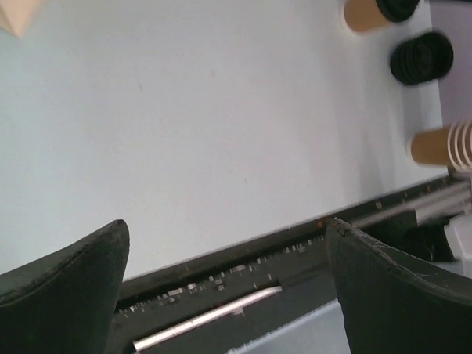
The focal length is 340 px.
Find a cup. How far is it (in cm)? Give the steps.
Pixel: (370, 13)
Endpoints: (342, 15), (412, 15)
Apparent span = 412 − 342 = 70 px
Real span ≈ 10.8 cm
Distance = focal length × real span ÷ apparent span = 340 × 10.8 ÷ 70 = 52.5 cm
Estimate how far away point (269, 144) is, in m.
0.520
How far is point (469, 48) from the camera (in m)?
0.706
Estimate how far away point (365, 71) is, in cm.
61.0
